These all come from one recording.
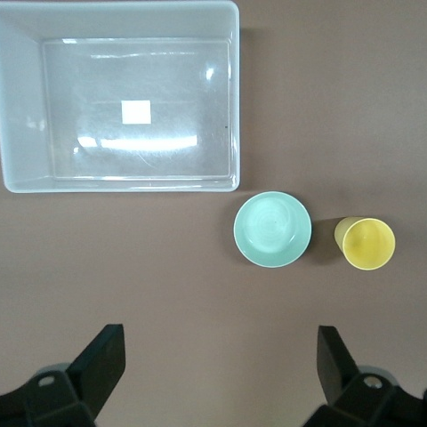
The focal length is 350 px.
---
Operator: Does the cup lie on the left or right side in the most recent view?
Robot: Right
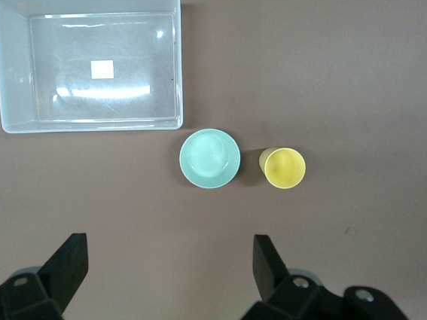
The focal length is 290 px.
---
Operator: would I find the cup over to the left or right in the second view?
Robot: Right
